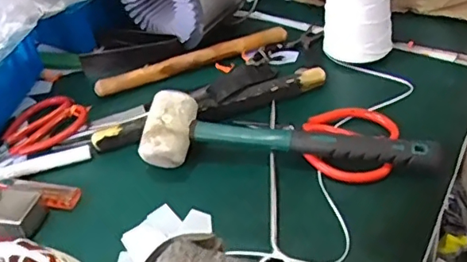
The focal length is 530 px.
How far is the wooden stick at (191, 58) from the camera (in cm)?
67.4
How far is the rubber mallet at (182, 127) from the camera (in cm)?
52.5
